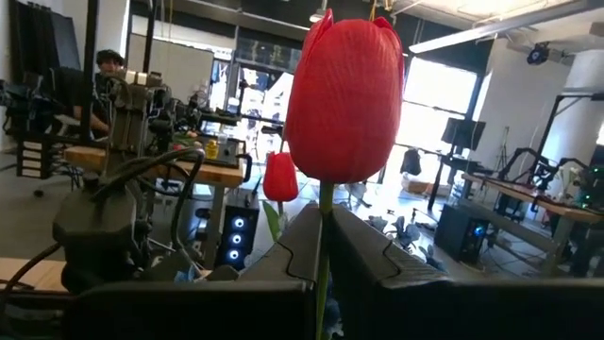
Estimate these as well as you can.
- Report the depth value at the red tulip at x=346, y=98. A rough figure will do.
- 9 cm
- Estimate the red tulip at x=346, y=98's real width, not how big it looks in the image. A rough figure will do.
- 3 cm
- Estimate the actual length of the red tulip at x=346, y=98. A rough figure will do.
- 5 cm
